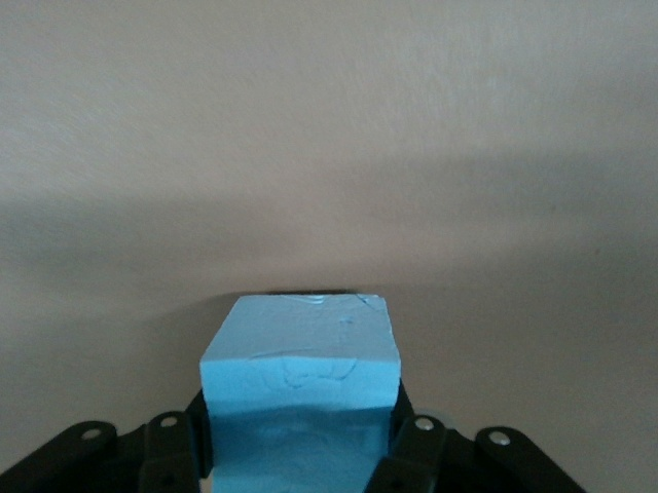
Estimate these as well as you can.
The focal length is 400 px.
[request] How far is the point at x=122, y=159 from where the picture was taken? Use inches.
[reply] approximately 6.2 inches
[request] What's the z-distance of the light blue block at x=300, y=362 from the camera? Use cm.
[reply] approximately 11.5 centimeters
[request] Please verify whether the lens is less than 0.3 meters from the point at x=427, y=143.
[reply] yep
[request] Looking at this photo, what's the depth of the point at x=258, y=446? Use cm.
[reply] approximately 12.1 centimeters
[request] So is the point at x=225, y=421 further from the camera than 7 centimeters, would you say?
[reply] yep
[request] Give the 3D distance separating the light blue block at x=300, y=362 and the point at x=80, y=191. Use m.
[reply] approximately 0.115 meters
